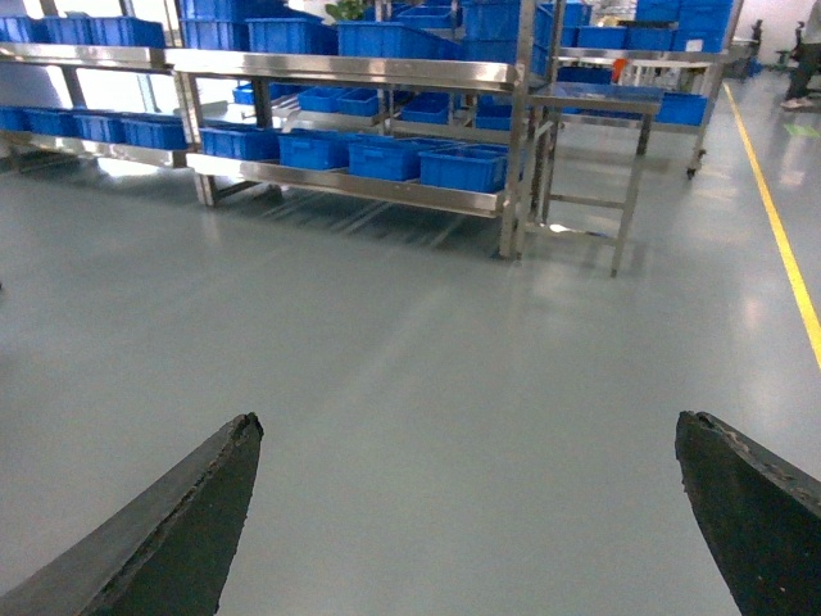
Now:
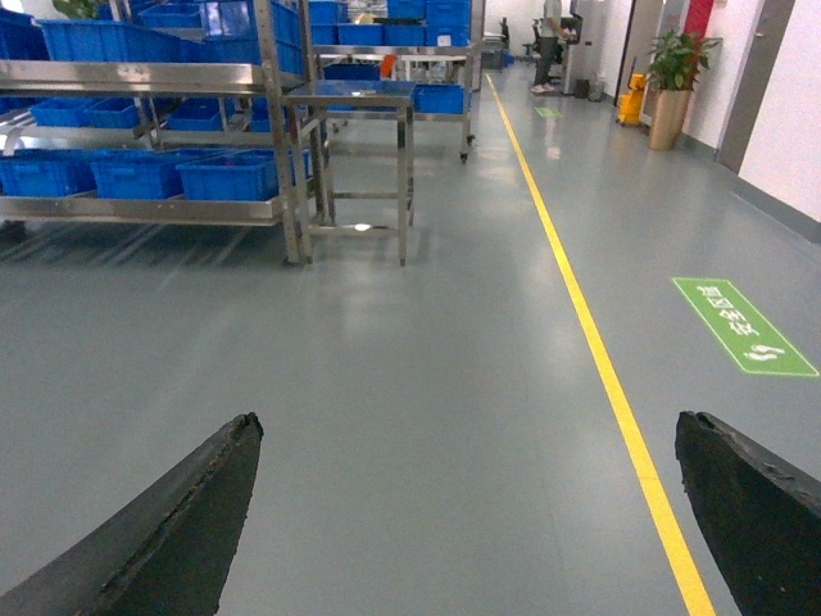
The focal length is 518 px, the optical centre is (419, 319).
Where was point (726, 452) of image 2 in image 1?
on the gripper
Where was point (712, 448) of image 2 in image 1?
on the gripper
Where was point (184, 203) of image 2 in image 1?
[418, 187]
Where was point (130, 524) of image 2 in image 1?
on the gripper
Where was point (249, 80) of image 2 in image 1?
[503, 78]
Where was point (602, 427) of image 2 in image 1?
out of view
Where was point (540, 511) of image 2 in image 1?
hidden
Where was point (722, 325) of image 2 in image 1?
out of view
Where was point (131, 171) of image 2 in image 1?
[379, 154]
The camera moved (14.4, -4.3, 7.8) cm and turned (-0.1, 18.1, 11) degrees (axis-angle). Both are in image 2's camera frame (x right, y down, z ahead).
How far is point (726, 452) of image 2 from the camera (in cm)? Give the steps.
Same point in image 1: it moves with the camera, so can't triangulate
Depth ≈ 8.7 cm
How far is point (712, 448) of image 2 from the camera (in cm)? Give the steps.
Same point in image 1: it moves with the camera, so can't triangulate
Depth ≈ 9.0 cm
